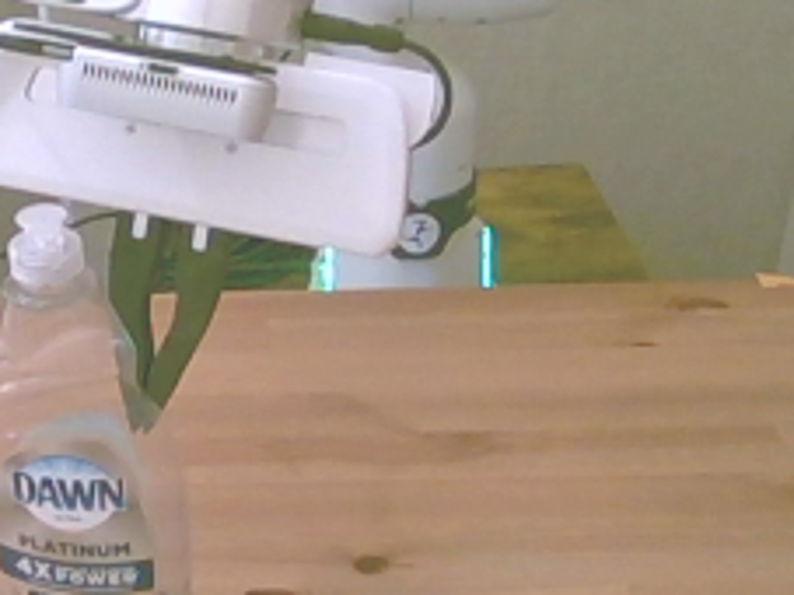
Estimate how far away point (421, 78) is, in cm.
56.6
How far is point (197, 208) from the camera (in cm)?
58.0
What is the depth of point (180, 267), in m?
0.593
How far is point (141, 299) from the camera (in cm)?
59.8
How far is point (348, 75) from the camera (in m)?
0.558
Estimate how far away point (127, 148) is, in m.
0.580
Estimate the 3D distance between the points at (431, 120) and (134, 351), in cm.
16.1
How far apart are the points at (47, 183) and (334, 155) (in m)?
0.124
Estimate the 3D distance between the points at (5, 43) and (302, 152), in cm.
13.3
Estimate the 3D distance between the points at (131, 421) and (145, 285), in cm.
6.1
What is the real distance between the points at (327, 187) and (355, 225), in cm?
2.0
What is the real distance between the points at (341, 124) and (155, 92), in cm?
7.9
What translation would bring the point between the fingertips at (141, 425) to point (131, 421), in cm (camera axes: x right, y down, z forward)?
-0.4, -0.2, -1.1
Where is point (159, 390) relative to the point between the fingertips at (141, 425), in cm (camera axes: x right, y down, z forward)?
0.8, -1.6, -1.6
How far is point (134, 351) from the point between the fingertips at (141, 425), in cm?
3.7
